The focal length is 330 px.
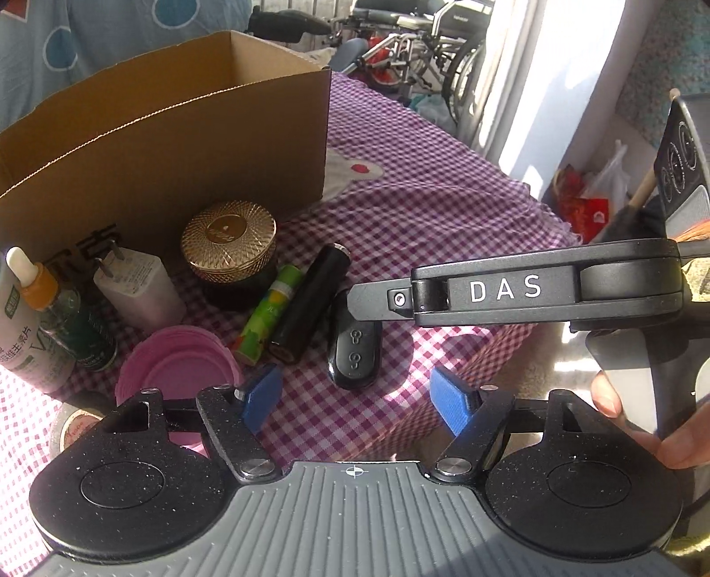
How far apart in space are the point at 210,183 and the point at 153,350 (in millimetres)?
99

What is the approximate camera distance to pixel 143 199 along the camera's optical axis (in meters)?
0.15

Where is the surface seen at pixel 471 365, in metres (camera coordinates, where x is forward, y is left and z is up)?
(0.189, -0.068, -0.043)

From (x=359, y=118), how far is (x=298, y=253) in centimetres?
21.4

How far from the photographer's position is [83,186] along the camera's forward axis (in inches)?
4.74

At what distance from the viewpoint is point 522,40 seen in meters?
0.70

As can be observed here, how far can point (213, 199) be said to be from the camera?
0.19 meters

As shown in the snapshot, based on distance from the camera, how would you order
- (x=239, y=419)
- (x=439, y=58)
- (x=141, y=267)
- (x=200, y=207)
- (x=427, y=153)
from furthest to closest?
(x=439, y=58) > (x=427, y=153) > (x=200, y=207) > (x=141, y=267) > (x=239, y=419)

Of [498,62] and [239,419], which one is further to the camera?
[498,62]

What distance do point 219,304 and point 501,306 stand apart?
15.4 cm

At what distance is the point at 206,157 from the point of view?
0.16m

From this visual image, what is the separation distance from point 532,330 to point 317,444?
197 millimetres

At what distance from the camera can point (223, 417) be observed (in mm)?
79

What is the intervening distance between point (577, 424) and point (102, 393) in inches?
8.64

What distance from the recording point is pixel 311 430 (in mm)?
154

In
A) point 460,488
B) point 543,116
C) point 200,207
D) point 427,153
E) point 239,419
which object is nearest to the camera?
point 460,488

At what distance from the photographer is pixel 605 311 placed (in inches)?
2.46

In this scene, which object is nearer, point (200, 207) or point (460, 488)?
point (460, 488)

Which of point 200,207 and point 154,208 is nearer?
point 154,208

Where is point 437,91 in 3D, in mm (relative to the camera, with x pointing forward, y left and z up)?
(1110, -313, 784)

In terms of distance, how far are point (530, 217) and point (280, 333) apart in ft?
0.78

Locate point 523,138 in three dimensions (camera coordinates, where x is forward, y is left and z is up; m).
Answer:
(0.913, -0.542, 0.505)

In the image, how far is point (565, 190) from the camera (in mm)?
913
